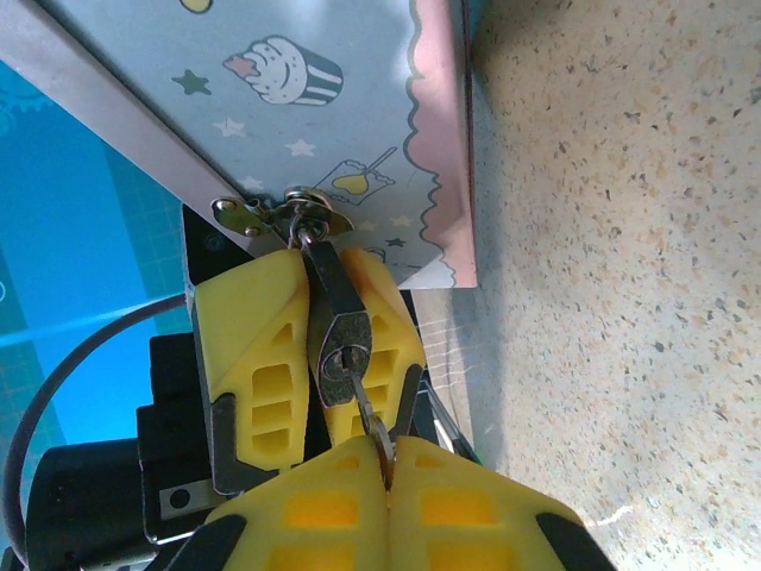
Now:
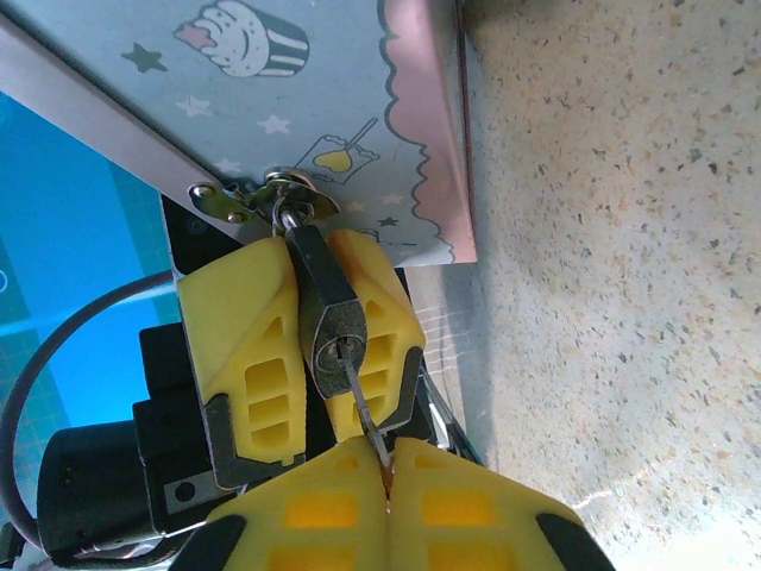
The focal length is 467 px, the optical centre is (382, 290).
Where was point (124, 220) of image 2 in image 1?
[125, 230]
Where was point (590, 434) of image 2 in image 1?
[618, 438]
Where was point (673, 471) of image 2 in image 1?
[724, 473]
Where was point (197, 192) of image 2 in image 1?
moved
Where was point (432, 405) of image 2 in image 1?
[437, 421]
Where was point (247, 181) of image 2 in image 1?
moved
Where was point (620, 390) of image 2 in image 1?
[655, 385]
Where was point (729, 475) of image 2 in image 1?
out of view
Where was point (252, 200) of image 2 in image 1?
moved
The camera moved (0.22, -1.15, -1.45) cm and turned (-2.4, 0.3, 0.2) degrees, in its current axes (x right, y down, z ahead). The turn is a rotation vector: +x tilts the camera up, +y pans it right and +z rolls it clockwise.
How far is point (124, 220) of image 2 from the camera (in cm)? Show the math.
Match in image 1: (125, 230)
Lens distortion: small
Without the rotation = (125, 230) rotated by (2.4, -0.3, -0.2) degrees = (120, 211)
Shift in y = 211 - 220 = -9 px, too small to triangulate
Depth by eye ≈ 72.7 cm
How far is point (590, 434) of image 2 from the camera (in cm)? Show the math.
Match in image 1: (618, 438)
Lens distortion: small
Without the rotation = (618, 438) rotated by (2.4, -0.3, -0.2) degrees = (613, 416)
Shift in x = 613 - 590 = 23 px
Pixels from centre = 613 - 382 = 231 px
Depth = (focal length × move right - pixels from centre × move ahead) / shift = (467 × 0.22 - 231 × (-1.45)) / 23 = (102.74 - (-334.95)) / 23 = 437.69 / 23 = 19.0 cm
